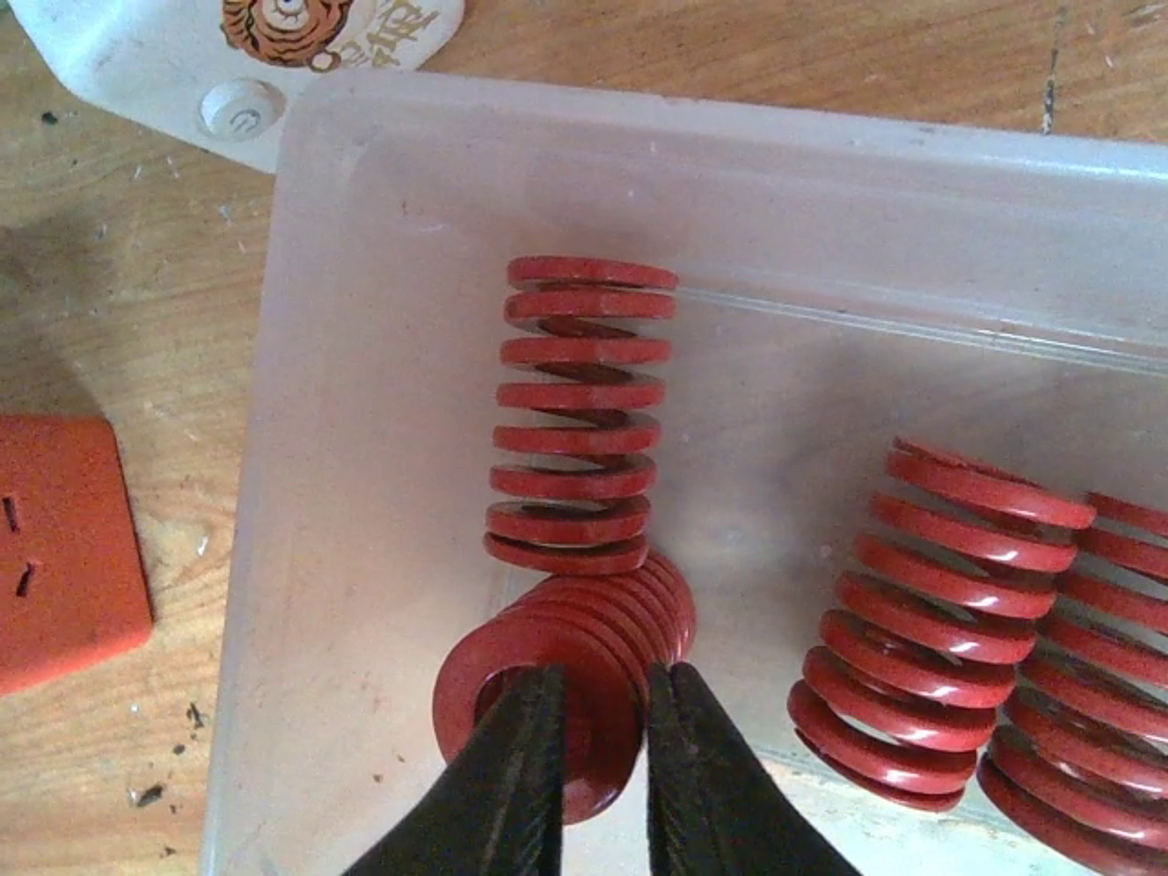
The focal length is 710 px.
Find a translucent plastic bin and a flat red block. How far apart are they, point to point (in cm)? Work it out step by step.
Translucent plastic bin: pixel (730, 165), depth ≈ 7.6 cm
Flat red block: pixel (55, 548), depth ≈ 15.6 cm
Difference across the image ≈ 14.5 cm
Depth difference = 15.6 - 7.6 = 8.0 cm
Total distance = √(difference across the image² + depth difference²) = √(14.5² + 8.0²) = 16.6 cm
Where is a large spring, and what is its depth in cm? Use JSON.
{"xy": [584, 667], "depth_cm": 9.2}
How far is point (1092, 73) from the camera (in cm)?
11.8
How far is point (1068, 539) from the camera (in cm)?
10.5
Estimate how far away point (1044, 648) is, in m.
0.110
